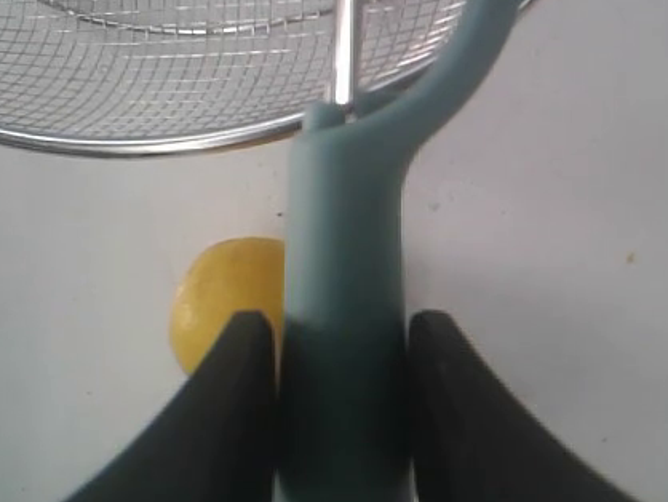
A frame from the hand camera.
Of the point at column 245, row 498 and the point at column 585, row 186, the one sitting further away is the point at column 585, row 186.
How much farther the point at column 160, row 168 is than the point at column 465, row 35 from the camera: 20.0 cm.
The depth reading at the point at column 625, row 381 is 26.7 cm.
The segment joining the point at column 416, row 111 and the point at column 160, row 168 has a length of 21.9 cm.
